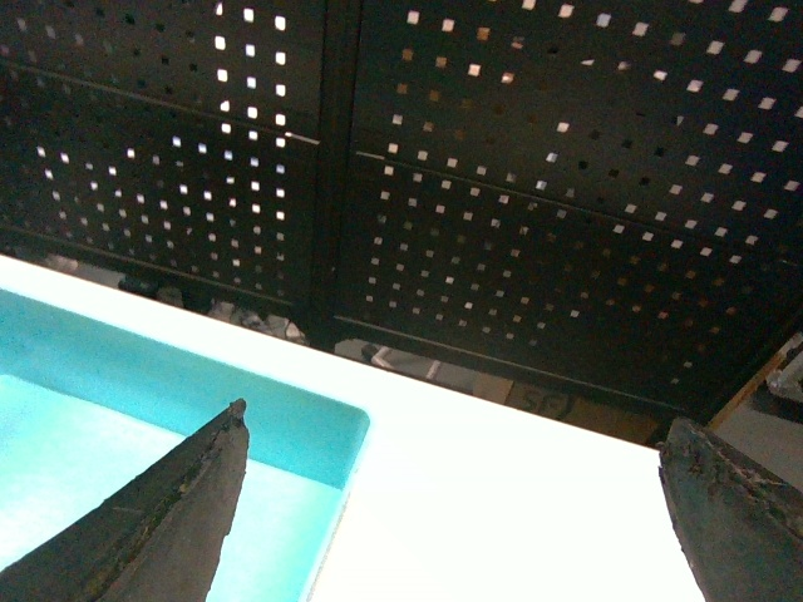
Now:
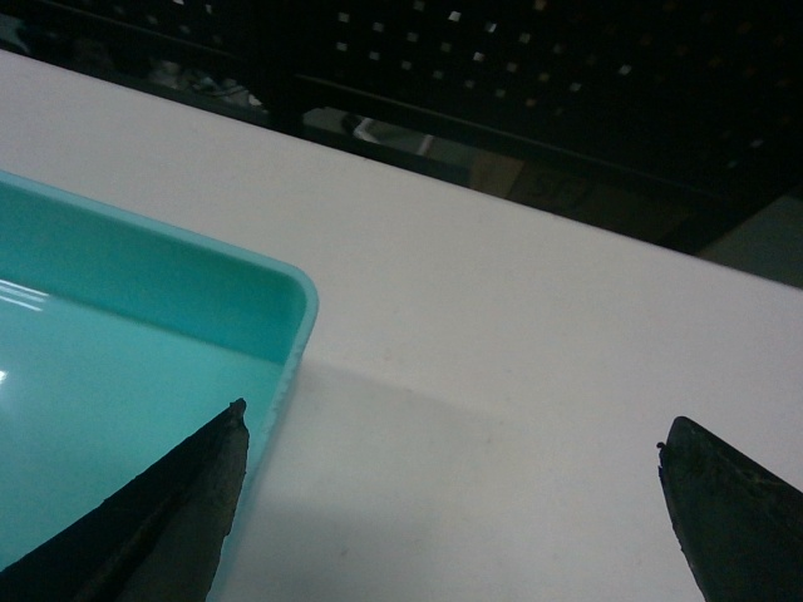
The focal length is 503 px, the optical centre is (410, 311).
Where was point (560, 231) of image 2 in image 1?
[526, 422]
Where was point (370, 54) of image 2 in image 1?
[390, 303]
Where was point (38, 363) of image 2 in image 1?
hidden
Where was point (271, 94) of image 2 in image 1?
[314, 328]
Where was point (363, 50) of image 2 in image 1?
[384, 301]
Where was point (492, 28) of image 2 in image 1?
[476, 287]
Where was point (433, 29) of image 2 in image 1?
[435, 288]
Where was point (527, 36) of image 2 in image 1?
[502, 293]
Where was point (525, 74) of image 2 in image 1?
[503, 317]
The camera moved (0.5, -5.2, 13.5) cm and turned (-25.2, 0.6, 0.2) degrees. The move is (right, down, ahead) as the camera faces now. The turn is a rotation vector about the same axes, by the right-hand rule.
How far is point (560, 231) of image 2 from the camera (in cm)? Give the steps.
Same point in image 1: (526, 422)
Lens distortion: small
Without the rotation = (526, 422) rotated by (25.2, -0.6, -0.2) degrees = (521, 197)
Shift in x = 521 - 560 = -39 px
Pixels from centre = 521 - 410 = 111 px
Depth = (focal length × move right - pixels from centre × move ahead) / shift = (503 × 0.5 - 111 × 13.5) / (-39) = (251.5 - 1498.5) / (-39) = -1247 / (-39) = 32.0 cm
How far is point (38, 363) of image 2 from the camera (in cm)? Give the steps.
Same point in image 1: hidden, so can't triangulate
Depth by eye ≈ 24.5 cm
